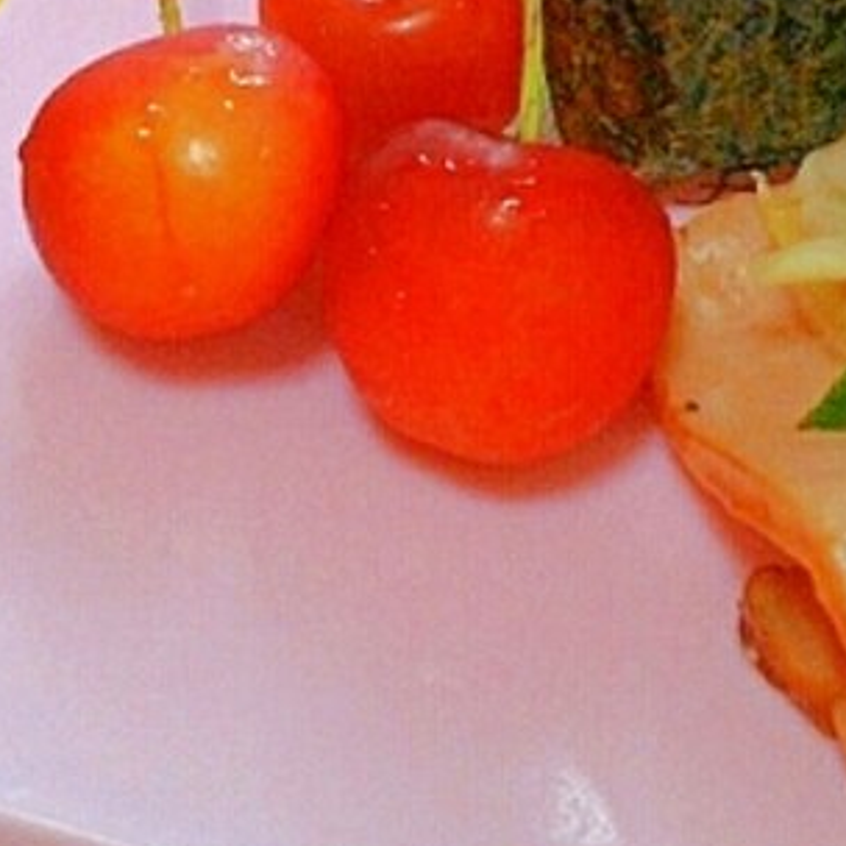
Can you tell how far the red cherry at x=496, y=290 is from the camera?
roughly 258mm

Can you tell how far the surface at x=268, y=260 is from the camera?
roughly 269mm

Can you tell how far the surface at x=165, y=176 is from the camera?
roughly 265mm

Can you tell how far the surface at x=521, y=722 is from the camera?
roughly 247mm

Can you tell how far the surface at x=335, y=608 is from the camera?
roughly 255mm

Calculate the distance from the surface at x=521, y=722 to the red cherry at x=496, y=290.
roughly 29mm

